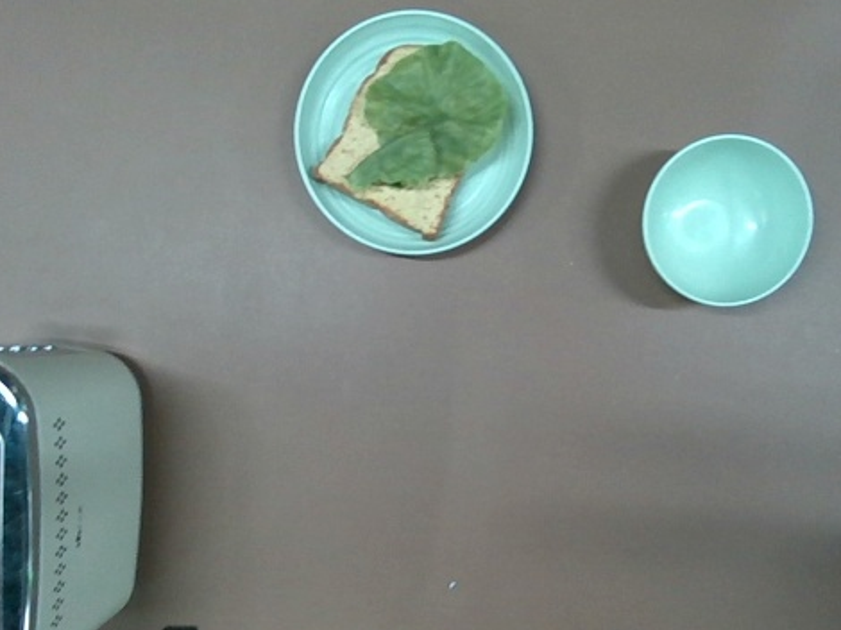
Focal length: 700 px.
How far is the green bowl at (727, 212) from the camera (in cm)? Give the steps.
True span ≈ 13.6 cm
Edges: (728, 135), (728, 305)
Span in pixels = 305 - 135 = 170 px
Distance from the camera = focal length · true span / span in pixels = 700 · 13.6 / 170 = 56.0 cm
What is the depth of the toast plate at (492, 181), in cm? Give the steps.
True span ≈ 20.3 cm
Edges: (413, 9), (413, 255)
Span in pixels = 255 - 9 = 246 px
Distance from the camera = focal length · true span / span in pixels = 700 · 20.3 / 246 = 57.8 cm
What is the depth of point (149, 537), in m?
0.64
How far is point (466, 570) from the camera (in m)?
0.63
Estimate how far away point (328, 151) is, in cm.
58.5
